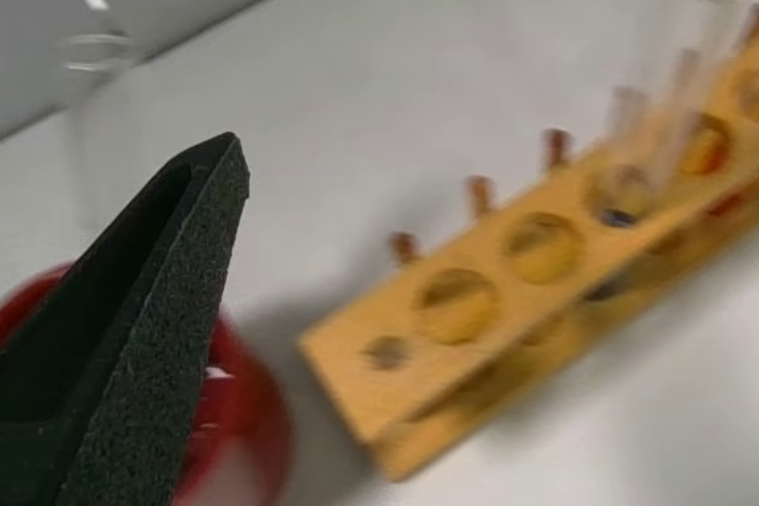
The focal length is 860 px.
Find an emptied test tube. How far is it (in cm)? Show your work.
Pixel: (98, 97)
Opposite edges: (67, 137), (139, 130)
Apparent span = sqrt((139 - 67)**2 + (137 - 130)**2) = 72 px
Real span ~ 3.2 cm
Distance = focal length * real span / apparent span = 860 * 3.2 / 72 = 38.2 cm
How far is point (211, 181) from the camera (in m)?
0.107
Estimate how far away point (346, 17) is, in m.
0.399
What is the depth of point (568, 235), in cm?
25.4
